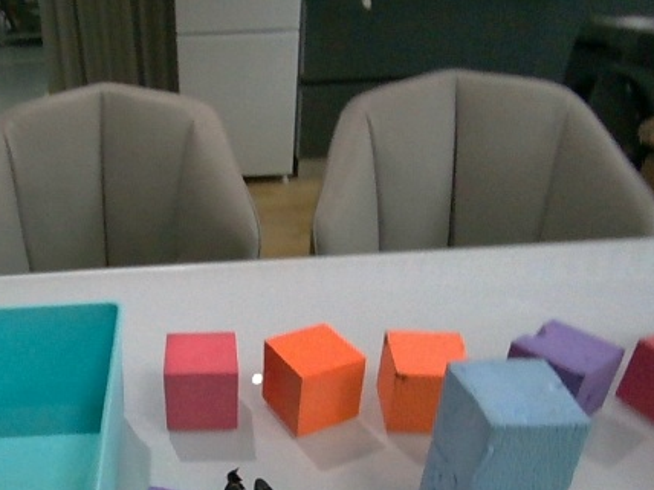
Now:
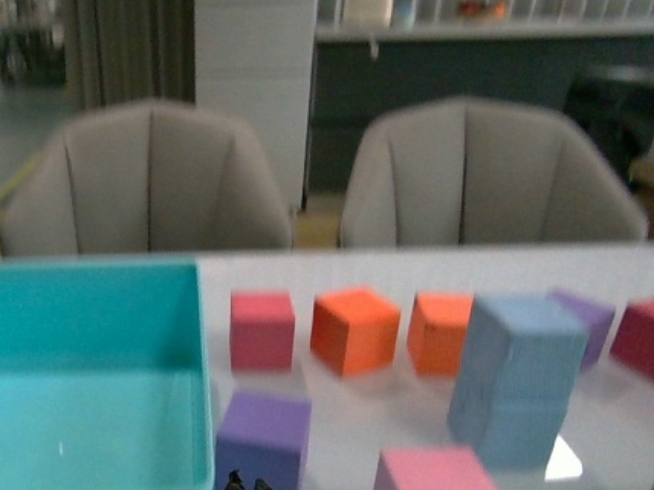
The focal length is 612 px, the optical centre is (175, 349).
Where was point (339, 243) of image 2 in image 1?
[313, 244]
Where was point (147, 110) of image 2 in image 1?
[97, 94]
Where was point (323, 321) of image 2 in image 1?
[274, 367]
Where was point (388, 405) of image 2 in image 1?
[349, 474]
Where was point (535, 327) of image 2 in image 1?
[521, 416]
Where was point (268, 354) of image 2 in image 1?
[209, 411]
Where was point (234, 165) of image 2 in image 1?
[195, 155]
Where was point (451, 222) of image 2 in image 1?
[440, 214]
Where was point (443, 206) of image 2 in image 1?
[431, 193]
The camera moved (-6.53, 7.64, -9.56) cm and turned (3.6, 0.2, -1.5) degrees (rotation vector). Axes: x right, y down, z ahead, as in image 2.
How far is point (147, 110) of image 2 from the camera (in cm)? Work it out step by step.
Same point in image 1: (97, 94)
Lens distortion: small
With the camera's turn undone = (97, 94) rotated by (-3.6, -0.2, 1.5) degrees = (103, 136)
Disparity in x = 103 − 147 = -44 px
Pixels from centre = 103 − 175 = -72 px
Depth = (focal length × move right − pixels from centre × move ahead) ÷ disparity = (612 × (-6.53) − (-72) × (-9.56)) ÷ (-44) = (-3996.36 − 688.32) ÷ (-44) = -4684.68 ÷ (-44) = 106.5 cm
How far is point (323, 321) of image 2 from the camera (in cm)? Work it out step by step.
Same point in image 1: (274, 367)
Lens distortion: small
With the camera's turn undone = (274, 367) rotated by (-3.6, -0.2, 1.5) degrees = (271, 408)
Disparity in y = 408 − 321 = 87 px
Pixels from centre = 408 − 349 = 59 px
Depth = (focal length × move down − pixels from centre × move ahead) ÷ disparity = (612 × 7.64 − 59 × (-9.56)) ÷ 87 = (4675.68 − (-564.04)) ÷ 87 = 5239.72 ÷ 87 = 60.2 cm
